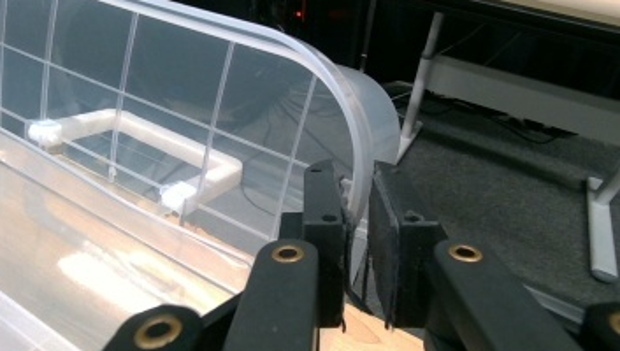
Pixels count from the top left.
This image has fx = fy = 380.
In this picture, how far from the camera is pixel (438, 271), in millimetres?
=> 70 millimetres
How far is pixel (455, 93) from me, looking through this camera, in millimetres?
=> 1418 millimetres
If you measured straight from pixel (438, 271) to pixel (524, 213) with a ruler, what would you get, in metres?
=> 1.470 metres
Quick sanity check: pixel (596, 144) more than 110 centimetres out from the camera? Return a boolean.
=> True
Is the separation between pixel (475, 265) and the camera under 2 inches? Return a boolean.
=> False
